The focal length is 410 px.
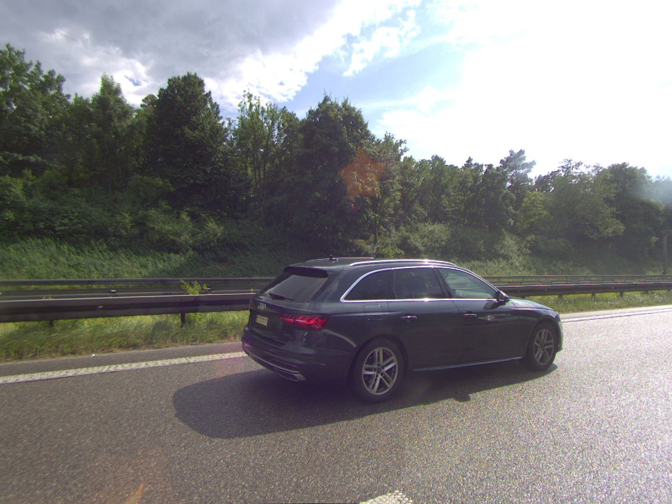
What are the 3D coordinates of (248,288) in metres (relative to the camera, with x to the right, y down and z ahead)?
(-0.79, 0.31, 3.68)

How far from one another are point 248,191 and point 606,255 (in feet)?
194

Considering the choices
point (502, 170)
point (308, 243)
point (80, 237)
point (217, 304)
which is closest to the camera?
point (217, 304)

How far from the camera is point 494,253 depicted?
53347 millimetres

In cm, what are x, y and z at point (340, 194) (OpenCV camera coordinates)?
(37, -476, 3549)

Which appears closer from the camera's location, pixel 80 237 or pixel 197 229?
pixel 80 237

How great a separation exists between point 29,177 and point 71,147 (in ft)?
30.8

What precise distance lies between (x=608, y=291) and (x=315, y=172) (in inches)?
961

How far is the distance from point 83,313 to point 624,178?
83774mm

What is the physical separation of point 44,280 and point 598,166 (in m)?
80.4

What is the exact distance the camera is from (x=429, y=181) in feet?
201

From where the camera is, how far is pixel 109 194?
3456 cm

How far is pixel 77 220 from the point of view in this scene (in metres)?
29.1

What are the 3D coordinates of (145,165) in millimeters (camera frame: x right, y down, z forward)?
(-20813, -9140, 44316)

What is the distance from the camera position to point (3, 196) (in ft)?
91.3

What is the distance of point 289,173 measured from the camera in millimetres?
36472

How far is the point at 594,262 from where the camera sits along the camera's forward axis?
2492 inches

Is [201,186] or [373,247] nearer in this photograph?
[201,186]

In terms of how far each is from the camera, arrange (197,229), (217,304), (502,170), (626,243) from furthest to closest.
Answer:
(626,243)
(502,170)
(197,229)
(217,304)

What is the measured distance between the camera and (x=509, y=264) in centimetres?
5132

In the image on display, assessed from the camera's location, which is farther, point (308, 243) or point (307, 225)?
point (307, 225)

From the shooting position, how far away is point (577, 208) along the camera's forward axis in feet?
203

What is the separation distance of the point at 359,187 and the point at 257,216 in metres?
10.3
